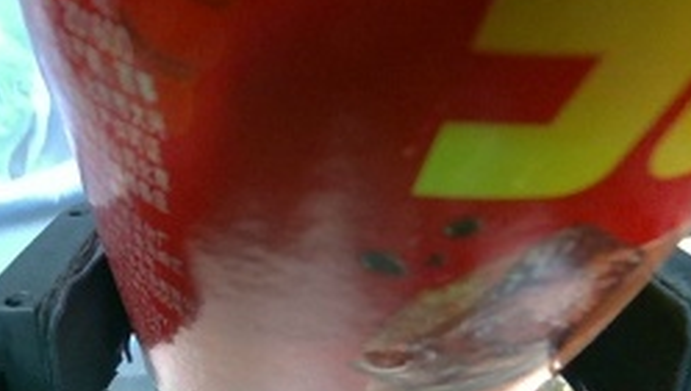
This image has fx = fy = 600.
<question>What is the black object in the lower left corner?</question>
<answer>It is part of the gripper.</answer>
<question>distance from camera to the spot at 165,292?</question>
<answer>59 millimeters</answer>
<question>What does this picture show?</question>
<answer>A blurry close-up of a red printed package or container between the black parts of a gripper.</answer>
<question>Could you tell me how far apart the spot at 106,364 and the spot at 470,284 really are?</question>
<answer>56 millimeters</answer>
<question>Tell me the distance from the camera to the can located at 362,151.</question>
<answer>41 millimeters</answer>
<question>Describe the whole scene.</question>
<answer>A red package or container with a big yellow letter and a picture of what looks like food fills most of the view. Black gripper parts are visible on both sides of it, and a bright, pale background shows at the left. The image is blurry, with a whitish glare on the lower part of the package.</answer>
<question>Give me the direct distance from the spot at 154,245 to the can located at 362,151.</question>
<answer>24 millimeters</answer>
